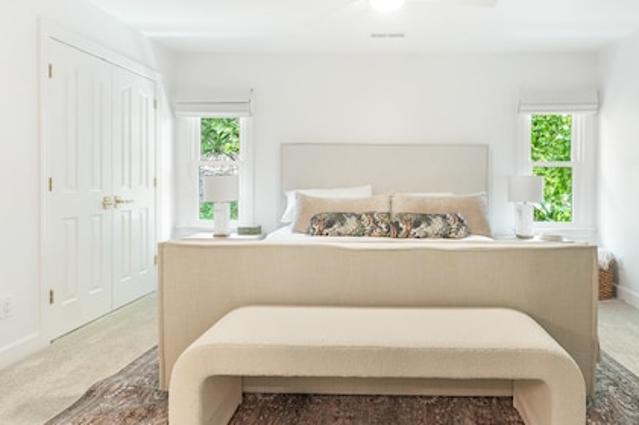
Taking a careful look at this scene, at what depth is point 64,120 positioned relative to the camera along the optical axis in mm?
3404

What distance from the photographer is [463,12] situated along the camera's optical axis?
352 cm

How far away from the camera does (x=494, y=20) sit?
364 centimetres

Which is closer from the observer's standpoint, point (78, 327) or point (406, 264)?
point (406, 264)

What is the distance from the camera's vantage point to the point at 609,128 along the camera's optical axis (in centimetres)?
419

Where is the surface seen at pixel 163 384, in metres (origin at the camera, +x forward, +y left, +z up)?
(2.40, 0.74, -0.83)

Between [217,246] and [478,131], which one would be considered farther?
[478,131]

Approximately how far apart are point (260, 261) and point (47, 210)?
1.78 m

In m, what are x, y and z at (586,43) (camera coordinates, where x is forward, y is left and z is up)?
(4.10, -2.50, 1.59)

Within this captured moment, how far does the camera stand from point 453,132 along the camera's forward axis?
466cm

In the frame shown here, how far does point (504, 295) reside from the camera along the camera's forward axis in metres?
2.08

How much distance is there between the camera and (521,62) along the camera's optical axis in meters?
4.53

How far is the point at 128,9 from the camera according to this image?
12.5 ft

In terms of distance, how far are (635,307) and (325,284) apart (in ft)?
9.98

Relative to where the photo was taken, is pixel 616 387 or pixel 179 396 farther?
pixel 616 387

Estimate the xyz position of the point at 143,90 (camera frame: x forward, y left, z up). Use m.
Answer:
(4.42, 1.53, 1.09)

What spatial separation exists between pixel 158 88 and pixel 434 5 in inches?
106

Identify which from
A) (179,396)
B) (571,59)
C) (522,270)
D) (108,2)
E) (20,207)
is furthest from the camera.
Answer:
(571,59)

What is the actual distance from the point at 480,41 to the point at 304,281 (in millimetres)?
3150

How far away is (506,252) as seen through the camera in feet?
6.82

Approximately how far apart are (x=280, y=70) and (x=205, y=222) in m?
1.75

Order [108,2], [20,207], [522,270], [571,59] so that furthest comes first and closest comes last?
[571,59] > [108,2] > [20,207] > [522,270]

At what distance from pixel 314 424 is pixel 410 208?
2528mm
